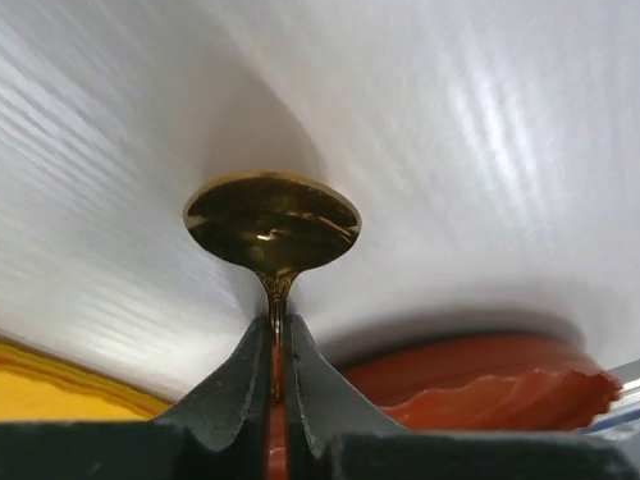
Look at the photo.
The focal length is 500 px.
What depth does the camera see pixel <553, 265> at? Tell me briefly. It's 15.7 cm away.
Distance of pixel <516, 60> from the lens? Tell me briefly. 9.6 cm from the camera.
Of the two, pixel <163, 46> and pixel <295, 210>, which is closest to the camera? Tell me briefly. Pixel <163, 46> is closest.
